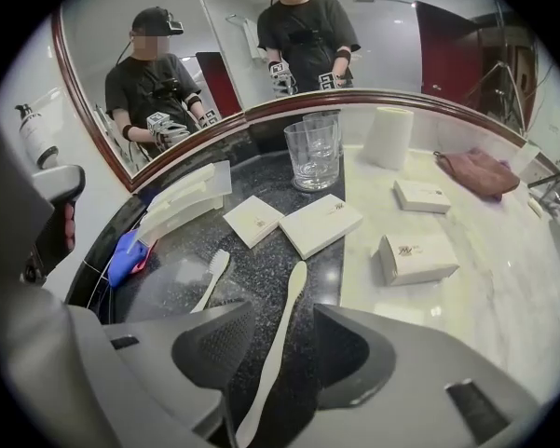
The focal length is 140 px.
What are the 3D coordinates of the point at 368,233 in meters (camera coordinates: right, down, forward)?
(0.101, 0.010, 0.144)

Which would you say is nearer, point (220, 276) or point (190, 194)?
point (220, 276)

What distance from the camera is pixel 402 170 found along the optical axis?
0.202 m

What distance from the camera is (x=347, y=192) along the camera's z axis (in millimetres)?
198

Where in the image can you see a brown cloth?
[480,168]

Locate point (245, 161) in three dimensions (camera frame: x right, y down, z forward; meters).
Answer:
(-0.103, -0.187, 0.398)

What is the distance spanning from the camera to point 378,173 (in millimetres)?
212

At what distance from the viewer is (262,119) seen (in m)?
0.318

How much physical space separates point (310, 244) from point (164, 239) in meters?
0.302

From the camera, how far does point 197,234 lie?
229 millimetres

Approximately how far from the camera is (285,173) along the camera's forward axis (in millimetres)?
284

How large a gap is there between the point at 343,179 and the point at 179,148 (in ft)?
1.307

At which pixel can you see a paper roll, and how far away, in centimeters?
(388, 137), 17.7 centimeters

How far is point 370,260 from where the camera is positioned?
0.403ft

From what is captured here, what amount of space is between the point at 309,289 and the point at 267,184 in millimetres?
211

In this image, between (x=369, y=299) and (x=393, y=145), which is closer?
(x=369, y=299)

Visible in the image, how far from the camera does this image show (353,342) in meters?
0.055

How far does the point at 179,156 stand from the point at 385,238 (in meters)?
0.460

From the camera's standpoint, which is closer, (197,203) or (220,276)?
(220,276)
